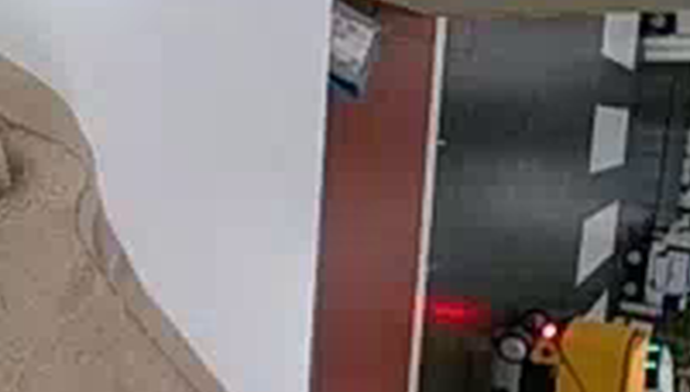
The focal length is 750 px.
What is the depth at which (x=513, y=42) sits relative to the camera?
159.79 inches

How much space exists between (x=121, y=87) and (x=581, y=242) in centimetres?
653.8

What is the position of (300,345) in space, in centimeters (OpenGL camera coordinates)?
(-2.9, -9.5, -46.8)

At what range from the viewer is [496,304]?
14.249 feet

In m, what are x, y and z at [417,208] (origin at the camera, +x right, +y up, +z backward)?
(0.273, -0.050, -3.032)

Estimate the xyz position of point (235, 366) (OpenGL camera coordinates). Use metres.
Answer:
(-0.062, -0.095, -0.408)

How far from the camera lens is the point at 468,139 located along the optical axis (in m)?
3.582

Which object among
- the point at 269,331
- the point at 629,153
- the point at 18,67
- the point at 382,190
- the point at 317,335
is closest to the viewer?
the point at 18,67

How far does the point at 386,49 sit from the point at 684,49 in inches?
278.32

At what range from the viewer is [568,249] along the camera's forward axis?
19.829 ft

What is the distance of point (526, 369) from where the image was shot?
4384mm

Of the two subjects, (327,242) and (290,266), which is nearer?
(290,266)

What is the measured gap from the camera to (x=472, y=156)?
3651 millimetres

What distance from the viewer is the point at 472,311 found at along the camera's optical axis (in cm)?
395.2

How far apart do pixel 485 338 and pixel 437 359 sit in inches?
30.00

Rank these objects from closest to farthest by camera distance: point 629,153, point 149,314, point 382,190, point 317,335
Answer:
point 149,314, point 317,335, point 382,190, point 629,153

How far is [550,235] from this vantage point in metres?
5.413

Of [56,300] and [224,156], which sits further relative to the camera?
[224,156]

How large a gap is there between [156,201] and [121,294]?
0.048 m

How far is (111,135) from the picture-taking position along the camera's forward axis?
0.308 meters

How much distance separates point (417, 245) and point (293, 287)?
264.5 cm

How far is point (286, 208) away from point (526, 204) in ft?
14.510

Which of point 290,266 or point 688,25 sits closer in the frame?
point 290,266
